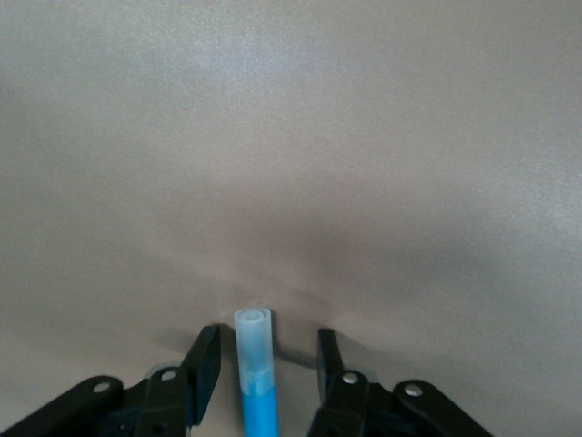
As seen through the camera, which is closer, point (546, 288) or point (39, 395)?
point (546, 288)

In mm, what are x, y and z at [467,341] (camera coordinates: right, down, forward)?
(74, 52, 148)

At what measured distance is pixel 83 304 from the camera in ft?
0.529

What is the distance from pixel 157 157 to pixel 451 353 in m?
0.149

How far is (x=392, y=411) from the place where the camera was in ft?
0.348

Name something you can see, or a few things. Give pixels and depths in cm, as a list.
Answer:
- blue marker (255, 382): 15.0 cm

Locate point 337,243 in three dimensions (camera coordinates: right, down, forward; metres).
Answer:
(0.018, 0.010, 0.145)

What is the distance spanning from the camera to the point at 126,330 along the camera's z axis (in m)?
0.162

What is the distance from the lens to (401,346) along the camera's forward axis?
151 millimetres

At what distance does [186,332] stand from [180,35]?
12.5 cm

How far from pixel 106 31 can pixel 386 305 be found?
0.158m

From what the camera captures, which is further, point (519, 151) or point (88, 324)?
point (88, 324)

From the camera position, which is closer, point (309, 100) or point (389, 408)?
point (389, 408)

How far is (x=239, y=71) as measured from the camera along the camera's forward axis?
0.136 m

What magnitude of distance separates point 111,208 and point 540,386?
19.9 centimetres

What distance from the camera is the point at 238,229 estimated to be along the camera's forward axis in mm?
148

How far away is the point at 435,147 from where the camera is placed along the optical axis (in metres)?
0.134

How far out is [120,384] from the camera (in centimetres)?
11.3
